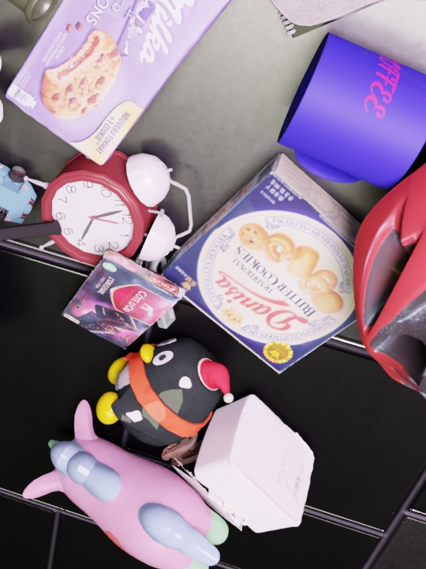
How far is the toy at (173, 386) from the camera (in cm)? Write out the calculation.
Edges: (97, 400), (233, 400)
True span: about 12.9 cm
Span in the image = 233 - 97 = 136 px
Focal length: about 720 px
Depth = focal length * true span / span in the image = 720 * 12.9 / 136 = 68.3 cm
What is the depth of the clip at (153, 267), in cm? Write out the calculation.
Edges: (138, 256), (161, 328)
True span: about 7.0 cm
Span in the image = sqrt((161 - 138)^2 + (328 - 256)^2) = 76 px
Depth = focal length * true span / span in the image = 720 * 7.0 / 76 = 66.3 cm
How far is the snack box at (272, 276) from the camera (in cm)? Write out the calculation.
Edges: (220, 327), (342, 206)
True span: about 14.5 cm
Span in the image = sqrt((342 - 220)^2 + (327 - 206)^2) = 172 px
Depth = focal length * true span / span in the image = 720 * 14.5 / 172 = 60.7 cm
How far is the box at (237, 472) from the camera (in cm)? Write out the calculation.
Edges: (207, 427), (303, 514)
True span: about 13.1 cm
Span in the image = sqrt((303 - 207)^2 + (514 - 427)^2) = 130 px
Depth = focal length * true span / span in the image = 720 * 13.1 / 130 = 72.6 cm
